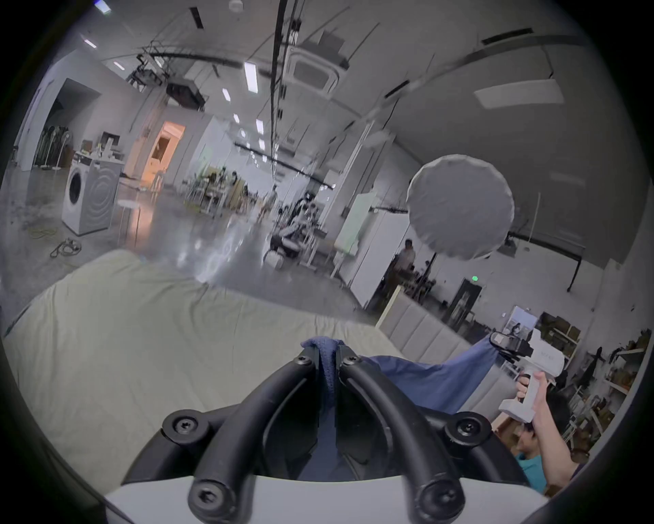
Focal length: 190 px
what is distance of the surface at (x=361, y=273) to the camera Answer: 12.5 feet
What is the range offset of the surface at (x=183, y=226) behind the surface at (x=469, y=187)? Answer: 6.6 feet
Estimate depth: the surface at (x=462, y=242). Answer: 4.1 feet
